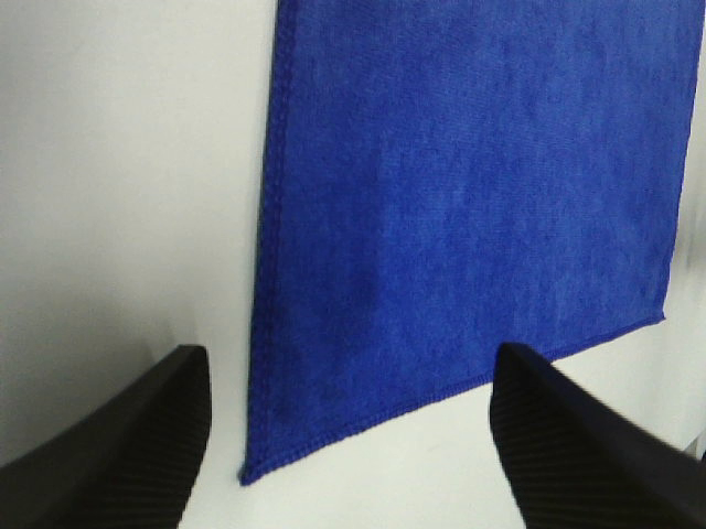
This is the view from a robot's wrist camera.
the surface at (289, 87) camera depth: 5.1 in
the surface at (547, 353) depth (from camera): 9.7 in
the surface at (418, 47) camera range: 6.3 in
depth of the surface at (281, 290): 5.3 in
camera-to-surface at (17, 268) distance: 3.7 in
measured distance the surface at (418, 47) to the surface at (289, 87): 1.9 in
